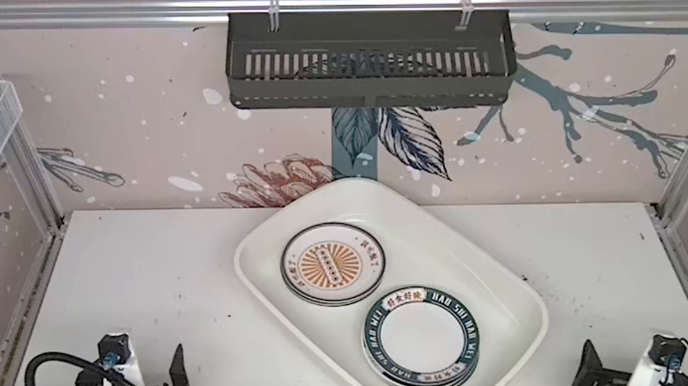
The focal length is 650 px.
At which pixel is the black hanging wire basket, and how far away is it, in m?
(276, 60), 0.957 m
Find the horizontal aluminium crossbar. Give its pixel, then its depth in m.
(224, 13), 0.920 m
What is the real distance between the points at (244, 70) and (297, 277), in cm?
35.3
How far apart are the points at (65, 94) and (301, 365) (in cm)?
60.0
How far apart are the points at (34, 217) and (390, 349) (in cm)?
73.0
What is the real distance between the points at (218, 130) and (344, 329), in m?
0.415
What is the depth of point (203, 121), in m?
1.121
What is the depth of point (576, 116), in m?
1.123
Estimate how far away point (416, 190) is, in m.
1.232
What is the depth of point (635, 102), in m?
1.096
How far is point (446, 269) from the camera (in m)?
1.102
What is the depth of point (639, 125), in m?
1.141
